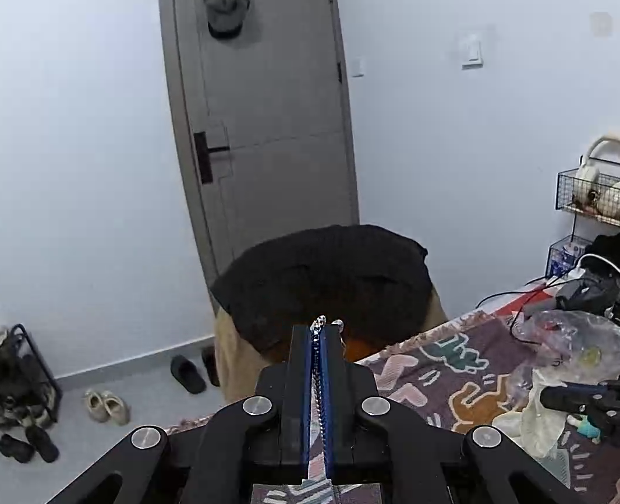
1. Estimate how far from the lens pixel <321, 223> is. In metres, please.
about 1.947 metres
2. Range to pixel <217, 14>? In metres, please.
about 1.261 metres
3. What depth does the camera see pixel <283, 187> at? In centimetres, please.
about 178.0 centimetres
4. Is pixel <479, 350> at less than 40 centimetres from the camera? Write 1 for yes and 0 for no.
0
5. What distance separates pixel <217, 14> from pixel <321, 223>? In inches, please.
about 47.1 inches
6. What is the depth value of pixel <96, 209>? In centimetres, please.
about 141.3 centimetres
